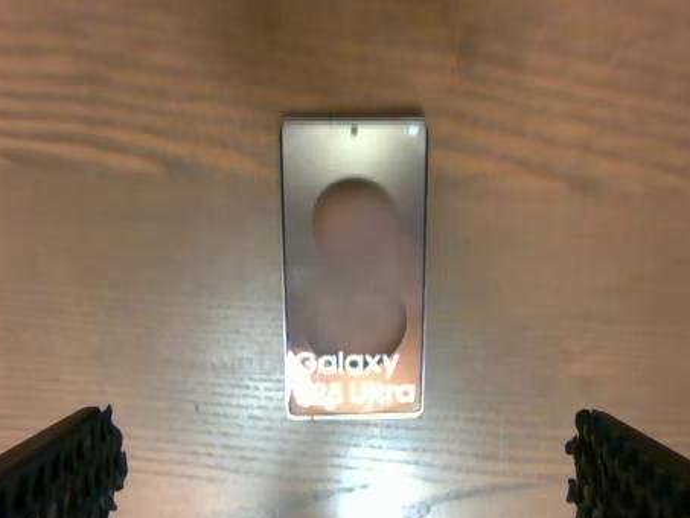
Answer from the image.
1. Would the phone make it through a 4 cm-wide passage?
nope
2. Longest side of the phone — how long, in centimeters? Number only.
16.5
